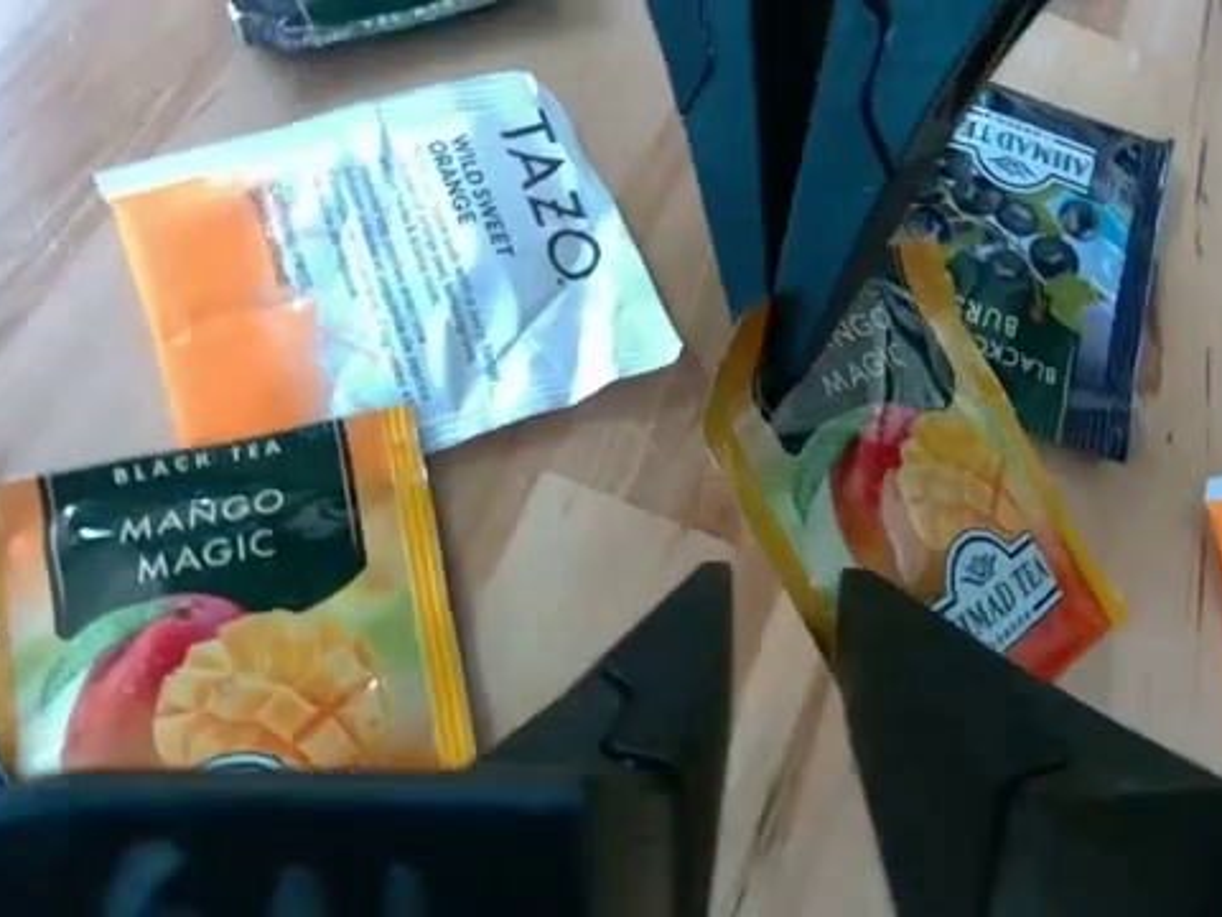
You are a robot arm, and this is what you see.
Input: A person faces the camera. To push the white Tazo sachet at <383, 255> toward the orange Mango Magic sachet at <887, 472>, which way should they slide it, their left or right?
Output: left
Input: Suppose the lens faces north horizontally: is the white Tazo sachet at <383, 255> more to the east or west of the image centre?
Output: west
Input: After a quarter turn clockwise of the image, which of the orange Mango Magic sachet at <887, 472> or the white Tazo sachet at <383, 255> lies closer to the left edge?
Output: the orange Mango Magic sachet
Input: If the image centre were the origin and the x-axis pointed right, would the orange Mango Magic sachet at <887, 472>'s x value be positive or negative?
Output: positive
